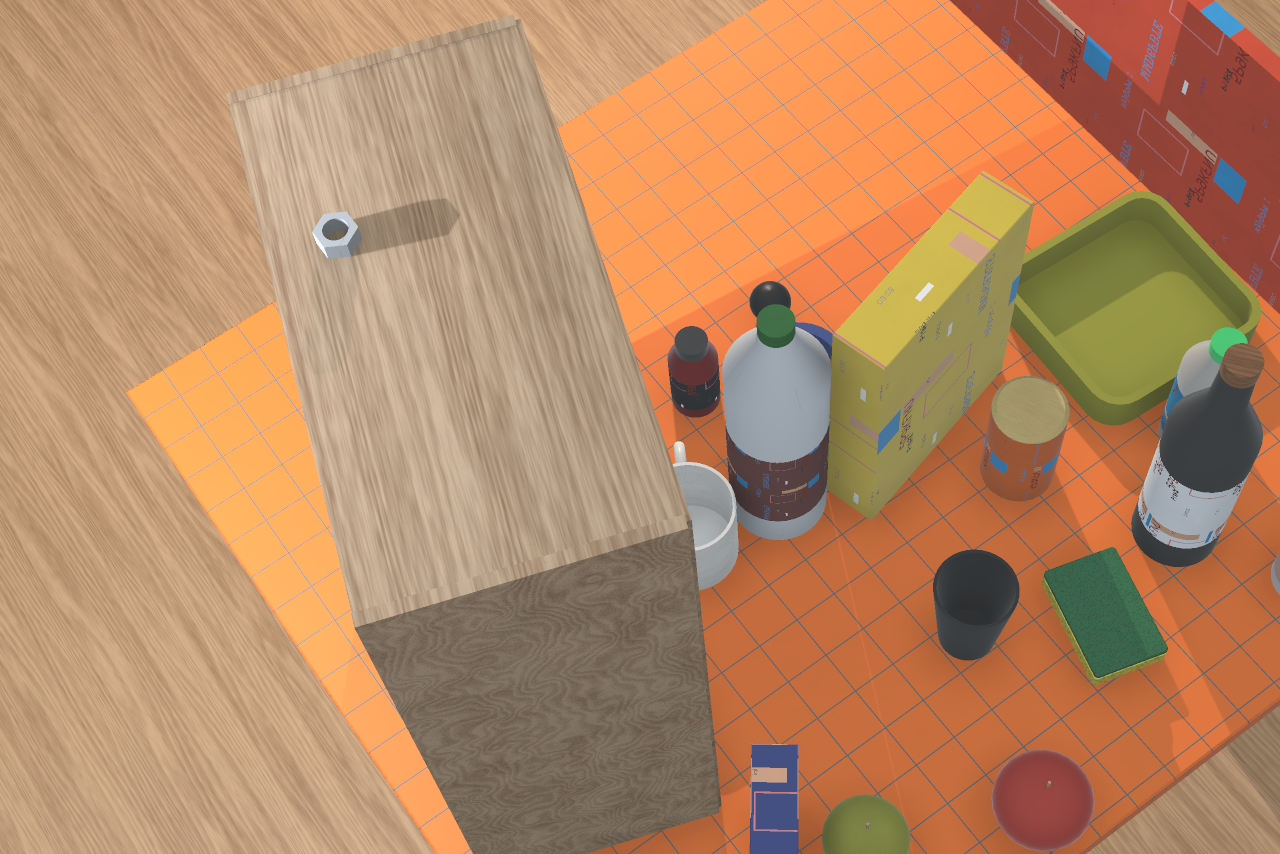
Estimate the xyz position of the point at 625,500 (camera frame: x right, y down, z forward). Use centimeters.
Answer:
(-0.9, 4.3, 115.3)

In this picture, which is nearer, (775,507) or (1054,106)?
(775,507)

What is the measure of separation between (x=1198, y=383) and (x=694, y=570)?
25.56 inches

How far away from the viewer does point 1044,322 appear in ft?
6.040

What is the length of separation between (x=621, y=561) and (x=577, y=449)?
0.073m

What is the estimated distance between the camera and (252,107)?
51.52 inches

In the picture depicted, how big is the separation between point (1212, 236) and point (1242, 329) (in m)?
0.331

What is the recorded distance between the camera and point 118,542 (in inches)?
109.54

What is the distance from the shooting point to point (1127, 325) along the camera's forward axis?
1.833m

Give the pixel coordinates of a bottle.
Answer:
(1201, 464)

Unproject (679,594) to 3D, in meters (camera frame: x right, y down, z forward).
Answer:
(0.025, 0.105, 1.222)

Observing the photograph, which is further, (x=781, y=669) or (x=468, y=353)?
(x=781, y=669)

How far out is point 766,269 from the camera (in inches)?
74.53

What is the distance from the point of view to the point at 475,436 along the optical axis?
1180 mm

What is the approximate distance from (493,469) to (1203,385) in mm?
756

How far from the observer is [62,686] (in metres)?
2.685

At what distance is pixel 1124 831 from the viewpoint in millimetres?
2492

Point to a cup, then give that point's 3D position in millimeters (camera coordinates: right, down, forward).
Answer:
(973,601), at (290, 152, 1698)

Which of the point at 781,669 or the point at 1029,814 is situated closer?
the point at 1029,814
